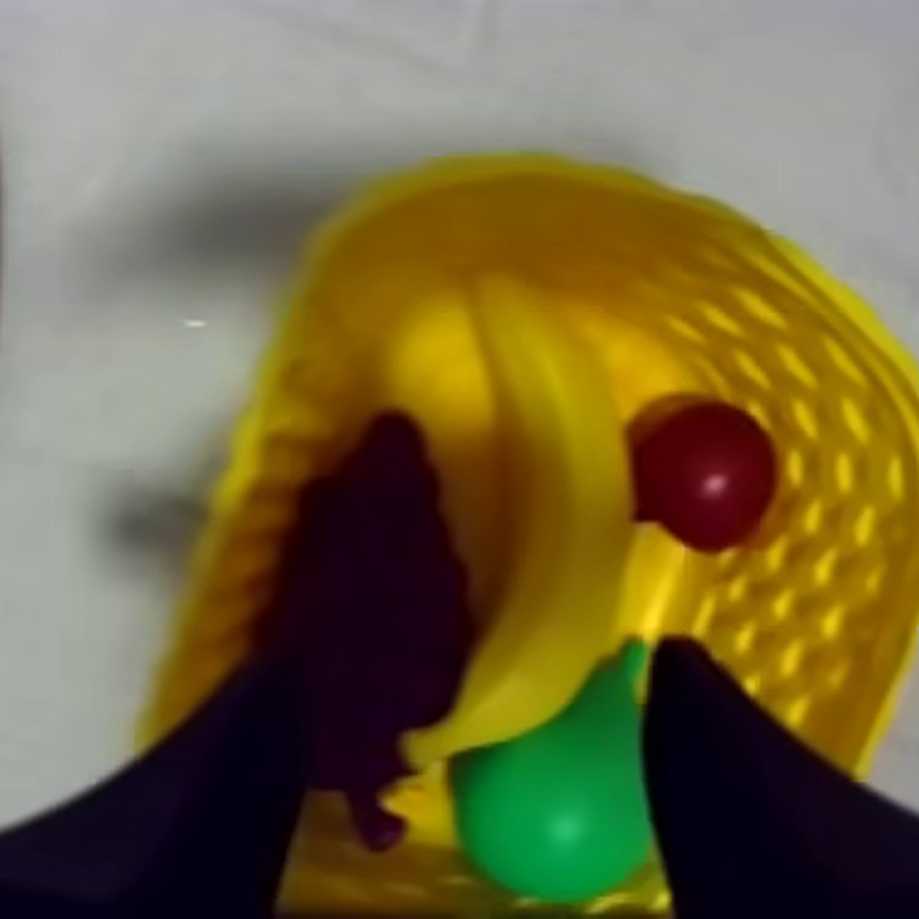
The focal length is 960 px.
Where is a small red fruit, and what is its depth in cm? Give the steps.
Location: (705, 472)
Edge pixels: (703, 397), (703, 551)
Apparent size = 551 − 397 = 154 px
True size ≈ 4.7 cm
Depth = focal length × true size ÷ apparent size = 960 × 4.7 ÷ 154 = 29.3 cm
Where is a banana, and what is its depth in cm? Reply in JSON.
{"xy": [546, 526], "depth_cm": 27.4}
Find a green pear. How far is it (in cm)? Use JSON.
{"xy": [558, 793], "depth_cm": 26.0}
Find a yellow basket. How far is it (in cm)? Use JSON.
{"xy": [842, 416], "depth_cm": 26.3}
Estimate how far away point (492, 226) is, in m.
0.233
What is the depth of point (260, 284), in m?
0.285
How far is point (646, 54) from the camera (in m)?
0.303
